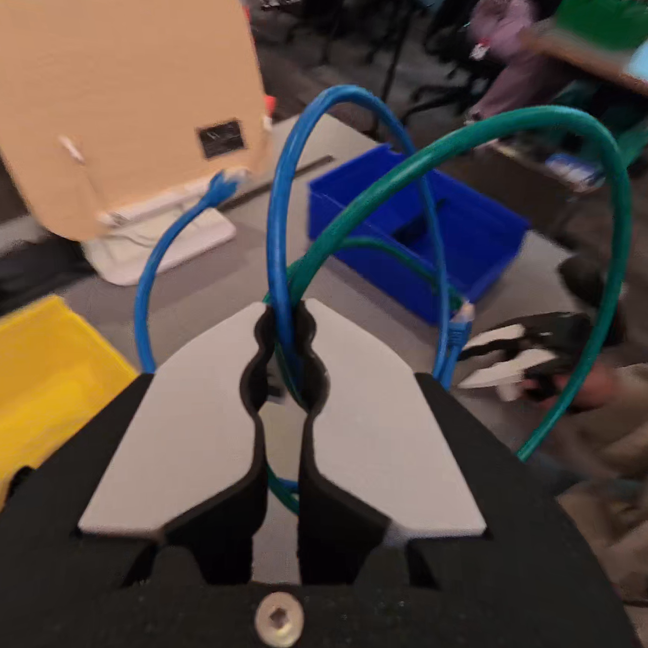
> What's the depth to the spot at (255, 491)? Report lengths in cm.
About 6.9 centimetres
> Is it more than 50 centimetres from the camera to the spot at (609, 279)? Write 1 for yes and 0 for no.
0
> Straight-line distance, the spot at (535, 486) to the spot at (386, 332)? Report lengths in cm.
About 53.0 centimetres
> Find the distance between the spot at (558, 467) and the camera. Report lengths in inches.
About 23.1 inches
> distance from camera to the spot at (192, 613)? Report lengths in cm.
About 4.7 centimetres
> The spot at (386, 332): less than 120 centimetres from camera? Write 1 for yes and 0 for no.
1
